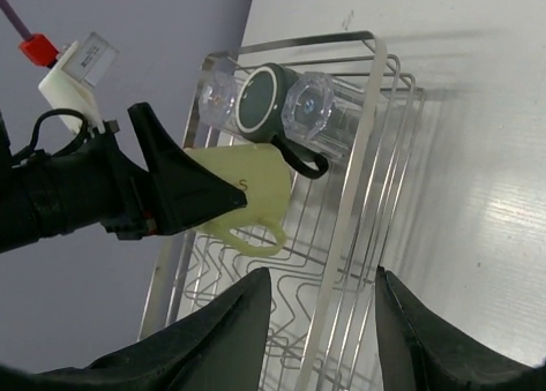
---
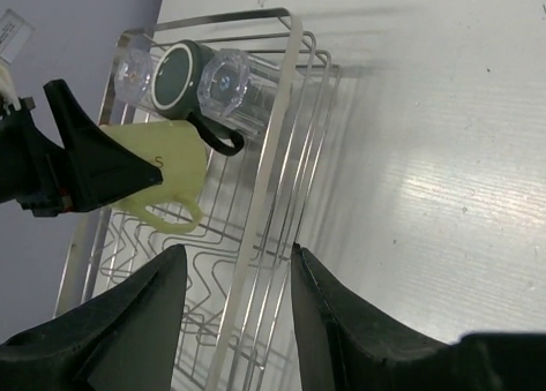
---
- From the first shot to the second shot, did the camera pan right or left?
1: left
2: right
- 2
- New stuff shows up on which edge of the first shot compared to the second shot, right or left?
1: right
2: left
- 2
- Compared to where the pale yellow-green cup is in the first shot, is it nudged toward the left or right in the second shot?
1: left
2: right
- 1
